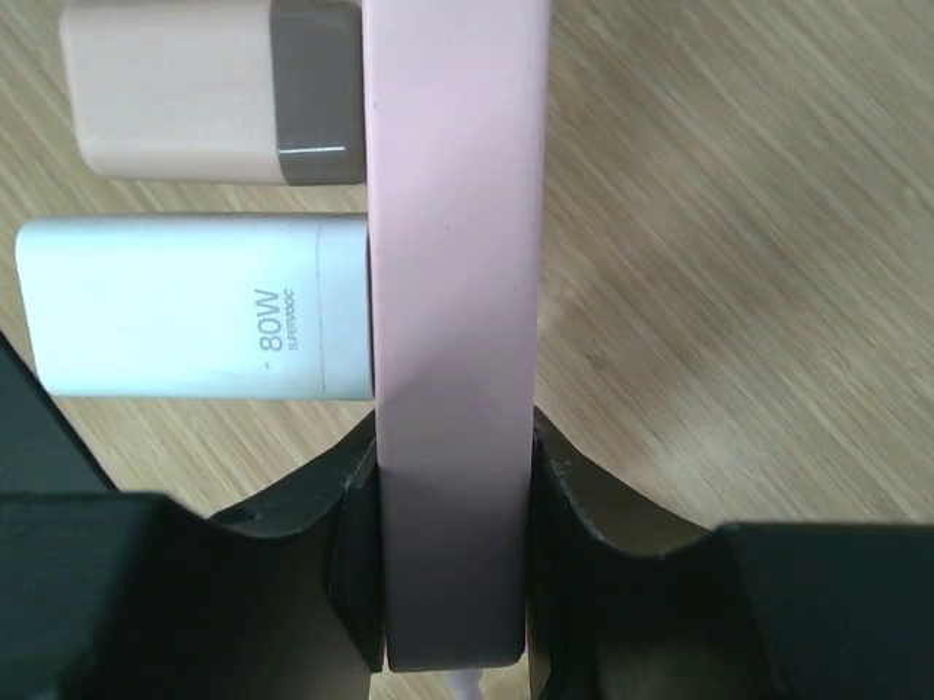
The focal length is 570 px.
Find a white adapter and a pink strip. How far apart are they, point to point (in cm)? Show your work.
White adapter: at (170, 306), depth ≈ 9.2 cm
Pink strip: at (456, 69), depth ≈ 8.4 cm
Gap in the image plane ≈ 5.8 cm
Depth gap = 9.2 - 8.4 = 0.8 cm
Distance = √(gap in the image plane² + depth gap²) = √(5.8² + 0.8²) = 5.9 cm
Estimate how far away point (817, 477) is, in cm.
22.0
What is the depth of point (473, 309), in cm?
9.2
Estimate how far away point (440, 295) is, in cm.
9.1
